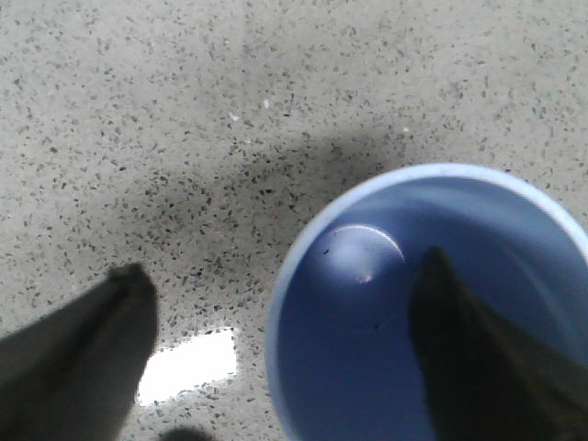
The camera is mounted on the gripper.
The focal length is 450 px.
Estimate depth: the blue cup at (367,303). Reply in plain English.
I'd say 20.2 cm.

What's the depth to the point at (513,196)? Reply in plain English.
11.3 cm or so.

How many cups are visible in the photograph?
One cup

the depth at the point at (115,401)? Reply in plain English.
Estimated at 9.1 cm.

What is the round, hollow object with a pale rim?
It is a cup.

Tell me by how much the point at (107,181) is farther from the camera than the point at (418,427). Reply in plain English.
7.4 cm.

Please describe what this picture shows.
The picture shows a close view from above of a blue cup on a speckled grey surface, with blurry dark gripper fingers in the foreground.

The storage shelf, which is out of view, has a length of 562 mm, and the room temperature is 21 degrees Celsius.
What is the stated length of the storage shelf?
562 mm

